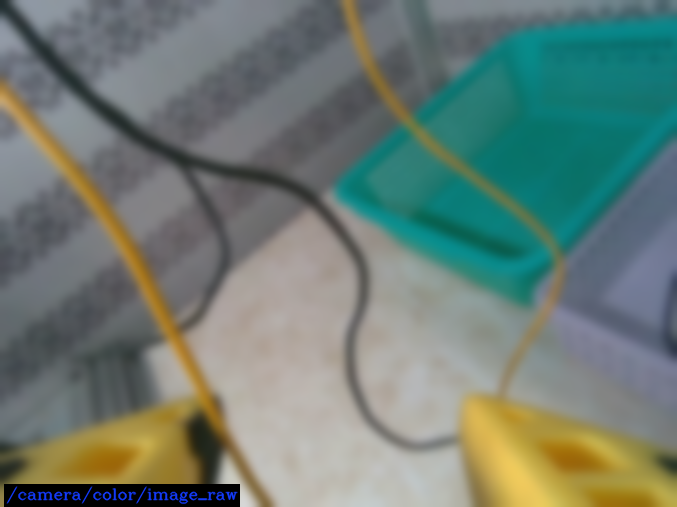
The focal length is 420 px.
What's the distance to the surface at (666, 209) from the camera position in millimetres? Roughly 370 mm from the viewpoint.
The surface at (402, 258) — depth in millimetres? Roughly 504 mm.
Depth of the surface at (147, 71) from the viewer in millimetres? It's about 545 mm away.
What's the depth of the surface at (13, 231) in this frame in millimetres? Roughly 535 mm from the viewpoint.
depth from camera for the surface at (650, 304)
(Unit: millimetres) 339 mm, roughly.
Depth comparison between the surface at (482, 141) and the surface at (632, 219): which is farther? The surface at (482, 141) is further away.
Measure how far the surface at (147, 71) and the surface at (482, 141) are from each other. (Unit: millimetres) Approximately 455 mm.
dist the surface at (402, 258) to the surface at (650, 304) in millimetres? Around 247 mm, point to point.
